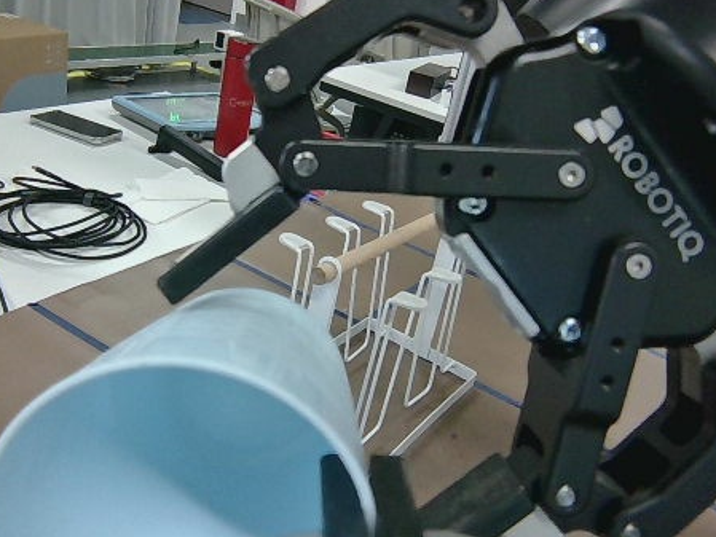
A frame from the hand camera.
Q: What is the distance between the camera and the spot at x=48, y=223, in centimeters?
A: around 100.6 centimeters
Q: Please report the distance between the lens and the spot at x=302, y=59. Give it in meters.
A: around 0.158 meters
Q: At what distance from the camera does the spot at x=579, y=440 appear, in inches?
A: around 6.9 inches
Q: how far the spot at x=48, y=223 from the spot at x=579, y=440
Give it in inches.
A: around 38.0 inches
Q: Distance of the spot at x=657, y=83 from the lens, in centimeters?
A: around 15.7 centimeters
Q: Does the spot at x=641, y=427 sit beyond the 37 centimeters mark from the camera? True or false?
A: false
